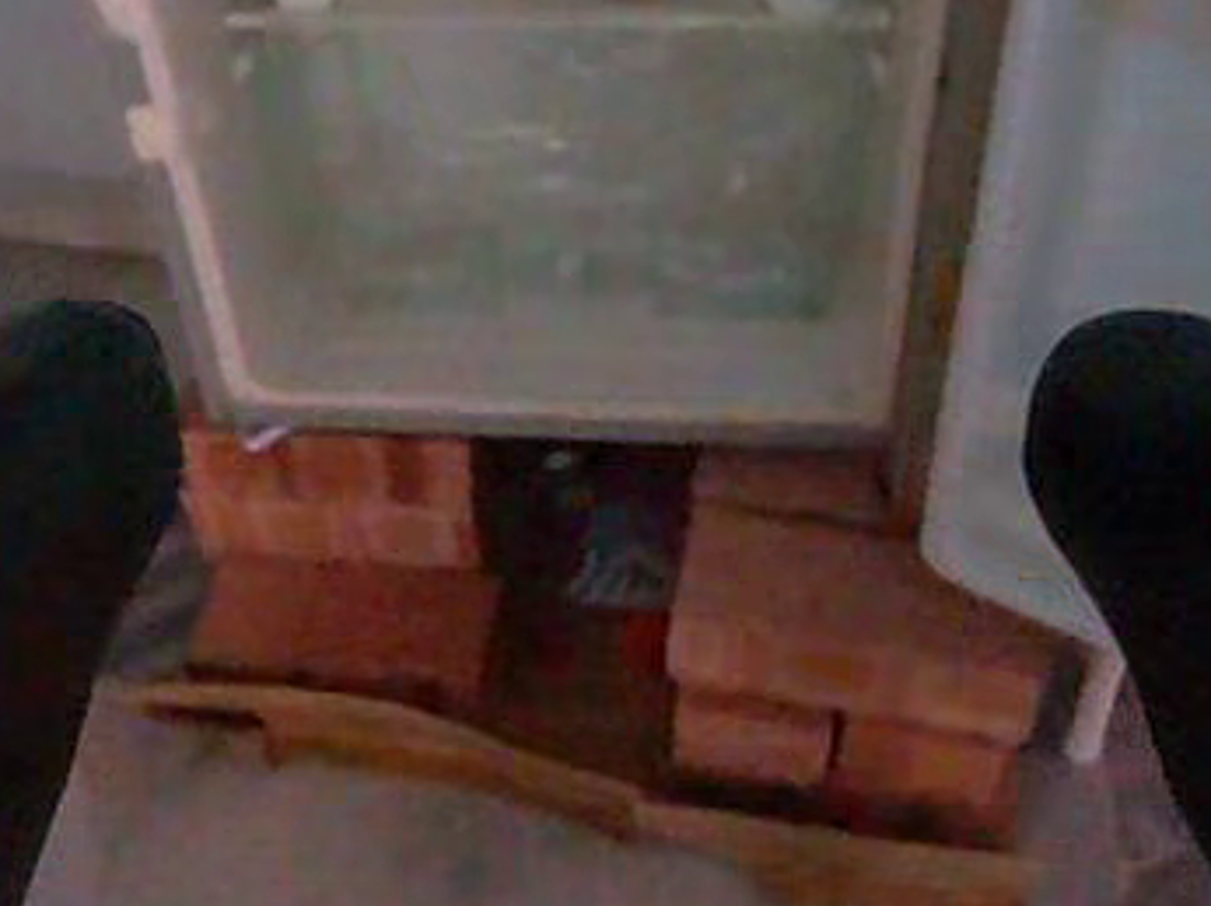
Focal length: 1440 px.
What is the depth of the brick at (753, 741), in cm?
83.8
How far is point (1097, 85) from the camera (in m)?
0.578
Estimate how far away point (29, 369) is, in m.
0.086
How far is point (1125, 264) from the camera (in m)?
0.644
